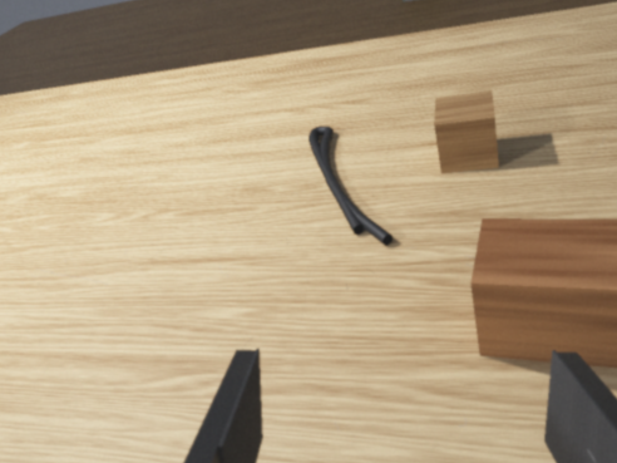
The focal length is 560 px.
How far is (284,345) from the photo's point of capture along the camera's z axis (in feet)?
0.853

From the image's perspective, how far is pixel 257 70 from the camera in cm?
55.2

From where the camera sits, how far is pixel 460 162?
0.326 metres

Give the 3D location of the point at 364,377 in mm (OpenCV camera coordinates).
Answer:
(23, 61, 234)

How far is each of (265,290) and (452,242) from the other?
9.9cm

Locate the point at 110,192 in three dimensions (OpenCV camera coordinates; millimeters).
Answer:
(-147, -29, 428)

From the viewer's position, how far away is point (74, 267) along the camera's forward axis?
1.179ft

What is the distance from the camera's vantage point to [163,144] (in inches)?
18.56

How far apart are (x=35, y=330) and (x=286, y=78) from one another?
30.7 centimetres

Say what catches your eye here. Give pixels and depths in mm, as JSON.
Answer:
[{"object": "block", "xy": [583, 290], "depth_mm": 186}]

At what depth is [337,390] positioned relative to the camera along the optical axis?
0.232m

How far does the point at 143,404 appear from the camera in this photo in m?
0.255

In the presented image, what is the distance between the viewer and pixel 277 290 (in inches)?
11.46
